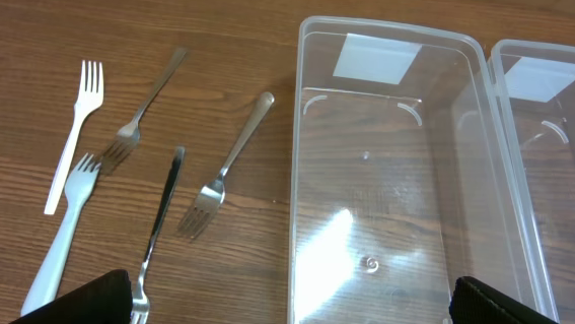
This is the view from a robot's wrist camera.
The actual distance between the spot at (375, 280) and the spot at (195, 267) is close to 175 millimetres.
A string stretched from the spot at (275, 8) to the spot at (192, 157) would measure 247 millimetres.
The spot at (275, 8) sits 459 millimetres from the camera.
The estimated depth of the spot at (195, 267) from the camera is 308 millimetres.
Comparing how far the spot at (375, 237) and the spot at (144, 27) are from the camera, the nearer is the spot at (375, 237).
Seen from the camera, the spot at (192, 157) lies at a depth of 354 millimetres.
